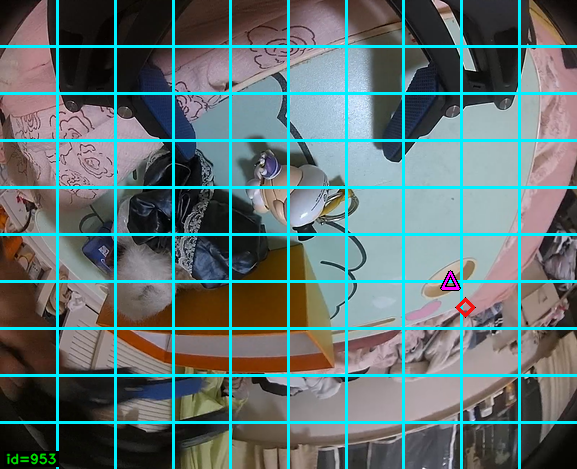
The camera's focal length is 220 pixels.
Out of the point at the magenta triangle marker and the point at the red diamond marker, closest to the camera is the point at the magenta triangle marker.
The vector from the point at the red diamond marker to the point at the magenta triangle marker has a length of 88.0 cm.
